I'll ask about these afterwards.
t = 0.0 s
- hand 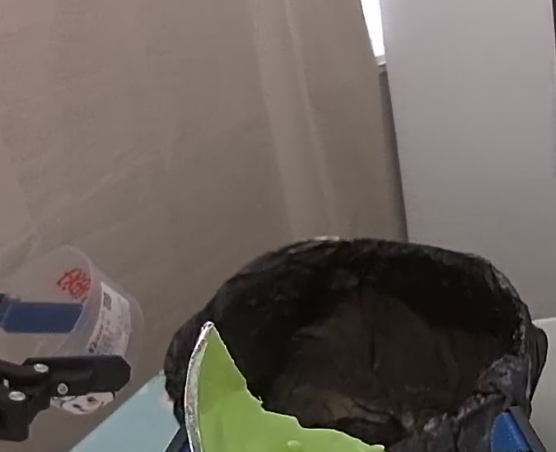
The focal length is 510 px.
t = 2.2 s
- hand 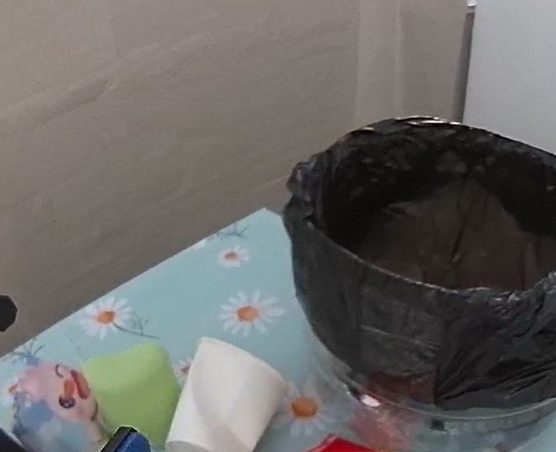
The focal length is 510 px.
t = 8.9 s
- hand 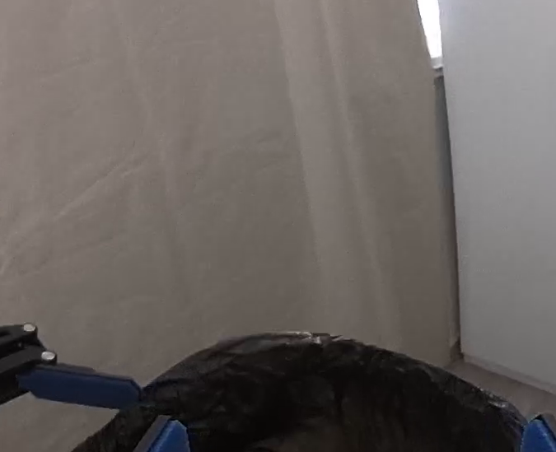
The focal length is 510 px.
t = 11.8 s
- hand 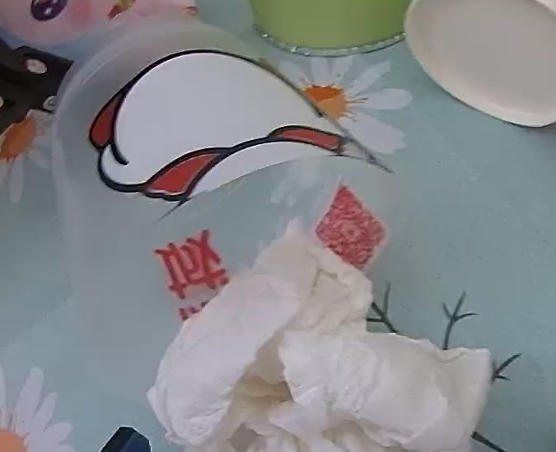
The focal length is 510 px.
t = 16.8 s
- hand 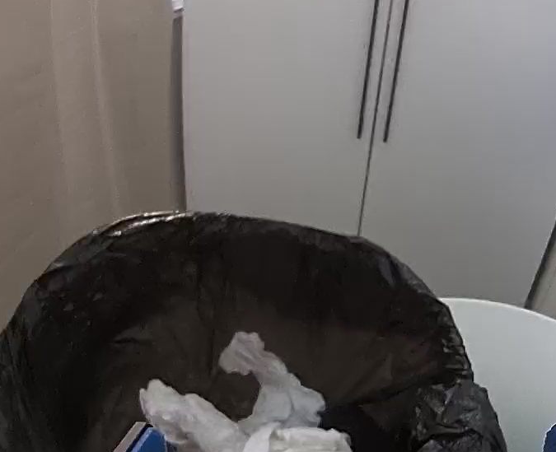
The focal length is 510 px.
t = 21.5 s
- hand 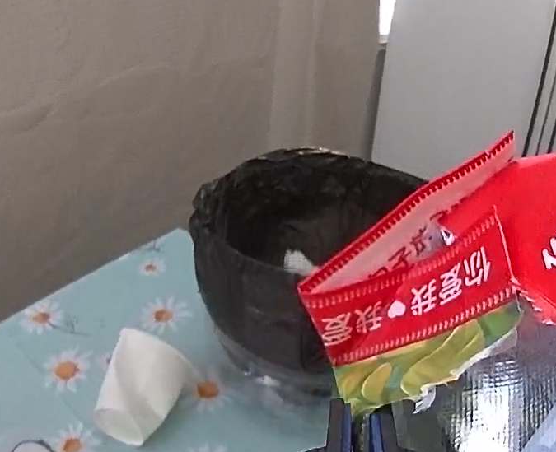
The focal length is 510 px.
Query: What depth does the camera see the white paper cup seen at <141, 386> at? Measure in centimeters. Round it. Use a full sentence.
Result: The distance between the lens and the white paper cup seen at <141, 386> is 43 cm.
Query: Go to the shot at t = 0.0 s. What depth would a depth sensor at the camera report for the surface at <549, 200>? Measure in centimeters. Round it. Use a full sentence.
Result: The surface at <549, 200> sits 116 cm from the camera.
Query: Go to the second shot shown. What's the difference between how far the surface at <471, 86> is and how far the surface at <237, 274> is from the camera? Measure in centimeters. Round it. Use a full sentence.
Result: With the surface at <237, 274> set to zero depth, the surface at <471, 86> sits at 76 cm.
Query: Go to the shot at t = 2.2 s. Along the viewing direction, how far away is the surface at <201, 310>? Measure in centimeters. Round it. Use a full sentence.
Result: The depth at the surface at <201, 310> is 52 cm.
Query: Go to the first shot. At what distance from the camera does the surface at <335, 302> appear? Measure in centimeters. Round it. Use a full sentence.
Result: The surface at <335, 302> is at a depth of 45 cm.
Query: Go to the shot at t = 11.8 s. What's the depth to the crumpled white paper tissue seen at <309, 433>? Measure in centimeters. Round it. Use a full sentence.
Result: By my estimate, the crumpled white paper tissue seen at <309, 433> is 9 cm from the camera.
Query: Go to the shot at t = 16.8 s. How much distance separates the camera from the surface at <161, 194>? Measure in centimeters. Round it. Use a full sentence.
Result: The distance between the camera and the surface at <161, 194> comes out to 132 cm.
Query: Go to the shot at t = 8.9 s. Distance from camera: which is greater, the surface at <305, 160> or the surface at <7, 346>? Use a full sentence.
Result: Comparing how far the surface at <305, 160> and the surface at <7, 346> are from the camera, the farther is the surface at <305, 160>.
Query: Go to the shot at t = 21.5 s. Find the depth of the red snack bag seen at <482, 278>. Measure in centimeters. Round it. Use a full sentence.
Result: The range from the camera to the red snack bag seen at <482, 278> is 13 cm.
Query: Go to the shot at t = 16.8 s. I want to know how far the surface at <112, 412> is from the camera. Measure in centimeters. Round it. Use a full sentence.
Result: The range from the camera to the surface at <112, 412> is 34 cm.
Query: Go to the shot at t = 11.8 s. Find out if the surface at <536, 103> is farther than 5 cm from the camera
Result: yes
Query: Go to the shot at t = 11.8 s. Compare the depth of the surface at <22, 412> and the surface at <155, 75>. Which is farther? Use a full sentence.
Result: Between the surface at <22, 412> and the surface at <155, 75>, the more distant from the lens is the surface at <22, 412>.
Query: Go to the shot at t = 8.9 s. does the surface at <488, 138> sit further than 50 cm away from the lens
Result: yes
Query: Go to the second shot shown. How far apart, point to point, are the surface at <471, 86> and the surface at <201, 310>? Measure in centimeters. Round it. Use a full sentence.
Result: Taking depth into account, the surface at <471, 86> and the surface at <201, 310> are 113 cm apart.
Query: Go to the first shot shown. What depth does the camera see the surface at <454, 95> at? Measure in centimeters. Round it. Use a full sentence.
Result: The depth of the surface at <454, 95> is 122 cm.
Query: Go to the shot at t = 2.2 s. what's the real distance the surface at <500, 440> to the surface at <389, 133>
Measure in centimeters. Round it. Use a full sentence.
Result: From the surface at <500, 440> to the surface at <389, 133> it is 26 cm.
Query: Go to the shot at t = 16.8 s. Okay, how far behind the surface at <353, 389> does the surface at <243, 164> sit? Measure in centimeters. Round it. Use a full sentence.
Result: The range offset of the surface at <243, 164> beyond the surface at <353, 389> is 101 cm.
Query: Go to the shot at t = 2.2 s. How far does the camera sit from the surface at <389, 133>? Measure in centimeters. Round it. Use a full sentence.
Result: In camera coordinates, the surface at <389, 133> has a depth of 41 cm.
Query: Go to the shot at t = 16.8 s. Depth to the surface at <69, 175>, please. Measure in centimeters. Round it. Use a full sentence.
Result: The distance from the camera to the surface at <69, 175> is 91 cm.
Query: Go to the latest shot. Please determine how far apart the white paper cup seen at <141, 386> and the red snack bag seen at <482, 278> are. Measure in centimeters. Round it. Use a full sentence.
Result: Measured in 3D, the distance from the white paper cup seen at <141, 386> to the red snack bag seen at <482, 278> is 37 cm.
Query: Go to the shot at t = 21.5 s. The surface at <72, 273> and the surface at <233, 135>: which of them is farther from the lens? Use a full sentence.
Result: Between the surface at <72, 273> and the surface at <233, 135>, the one lying at greater depth is the surface at <233, 135>.
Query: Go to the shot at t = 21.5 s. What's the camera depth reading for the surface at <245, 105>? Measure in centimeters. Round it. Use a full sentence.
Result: From the lens, the surface at <245, 105> is about 108 cm away.
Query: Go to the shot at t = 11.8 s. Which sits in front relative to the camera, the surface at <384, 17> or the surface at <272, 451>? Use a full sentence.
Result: Between the surface at <384, 17> and the surface at <272, 451>, the one that comes first in depth is the surface at <272, 451>.
